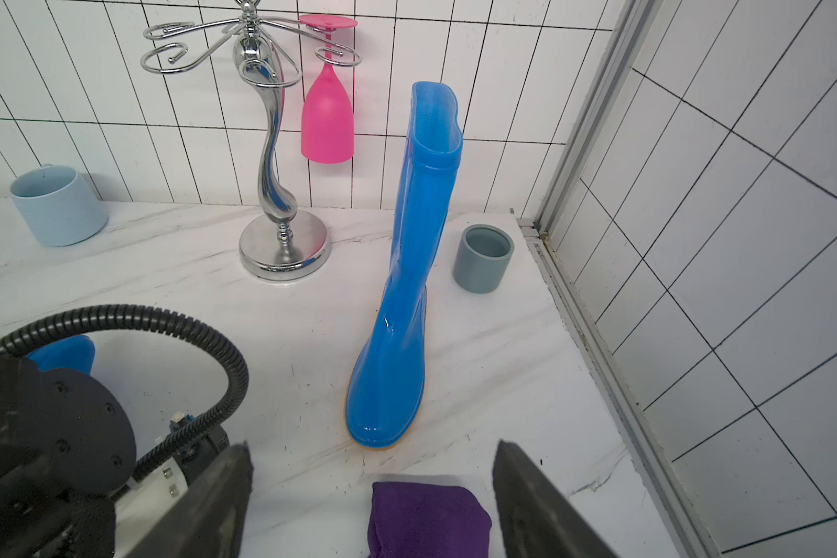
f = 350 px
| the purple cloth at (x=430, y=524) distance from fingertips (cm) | 26.3 |
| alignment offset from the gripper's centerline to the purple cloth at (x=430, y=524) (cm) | right: 4.1, down: 23.3 |
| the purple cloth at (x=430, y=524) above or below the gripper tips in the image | below |
